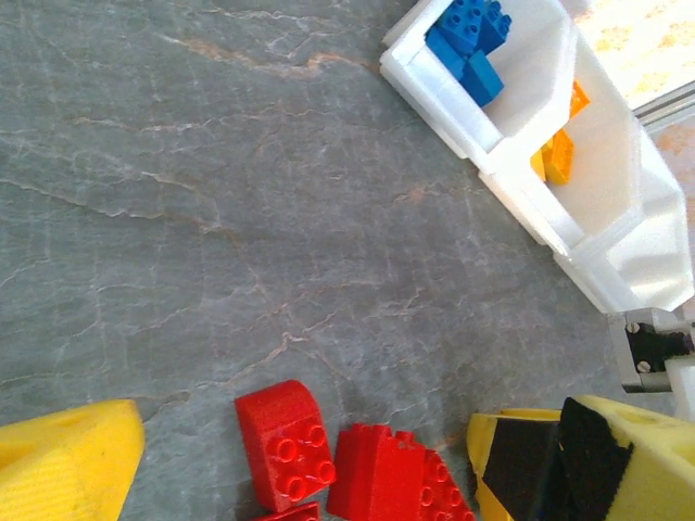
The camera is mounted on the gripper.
The real-world distance between the spot at <339, 61> and the long white translucent tray located at <478, 141> is approximately 12 centimeters.
The real-world distance between the spot at <422, 29> and the spot at <529, 98> is approximately 11 centimeters.
The real-world distance between the spot at <595, 317> and the spot at <345, 284> is approximately 32 centimeters.
The real-world distance between the spot at <443, 482> and the spot at <671, 377> is approximately 12 centimeters.
